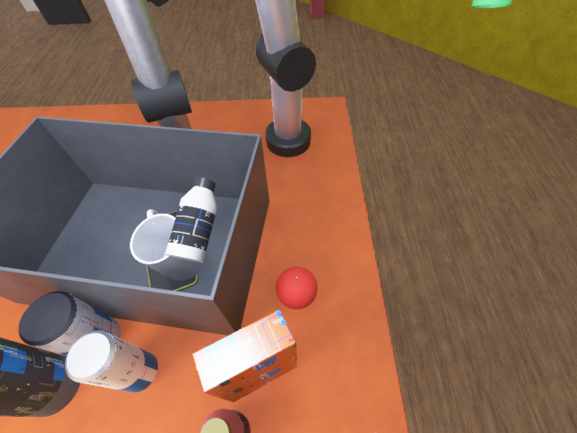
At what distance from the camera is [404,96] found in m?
1.886

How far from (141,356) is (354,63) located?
2.192m

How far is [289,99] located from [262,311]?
383 mm

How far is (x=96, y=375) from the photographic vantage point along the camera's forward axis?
327 millimetres

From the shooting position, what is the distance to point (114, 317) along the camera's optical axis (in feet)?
1.591

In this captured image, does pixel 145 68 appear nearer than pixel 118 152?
Yes

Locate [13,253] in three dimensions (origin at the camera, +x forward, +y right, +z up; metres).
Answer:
(0.493, -0.440, -0.060)

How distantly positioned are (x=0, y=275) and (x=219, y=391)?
307 millimetres

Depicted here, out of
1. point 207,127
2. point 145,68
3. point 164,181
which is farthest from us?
point 207,127

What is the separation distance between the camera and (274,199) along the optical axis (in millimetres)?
615

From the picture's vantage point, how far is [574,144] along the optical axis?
1623 mm

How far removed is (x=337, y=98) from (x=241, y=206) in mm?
516

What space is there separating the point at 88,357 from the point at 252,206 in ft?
0.888

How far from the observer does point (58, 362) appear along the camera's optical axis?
1.347 feet

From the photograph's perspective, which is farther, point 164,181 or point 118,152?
point 164,181

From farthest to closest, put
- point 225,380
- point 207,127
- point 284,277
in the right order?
point 207,127 → point 284,277 → point 225,380

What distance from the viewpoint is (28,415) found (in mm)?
388

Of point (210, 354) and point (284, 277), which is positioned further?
point (284, 277)

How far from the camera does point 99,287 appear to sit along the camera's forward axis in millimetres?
354

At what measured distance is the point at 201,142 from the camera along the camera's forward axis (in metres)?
0.498

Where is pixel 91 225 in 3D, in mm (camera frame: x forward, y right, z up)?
(589, -376, -16)

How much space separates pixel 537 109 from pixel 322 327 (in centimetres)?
206.8

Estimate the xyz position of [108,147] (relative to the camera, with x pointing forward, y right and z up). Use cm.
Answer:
(54.4, -31.7, 12.2)
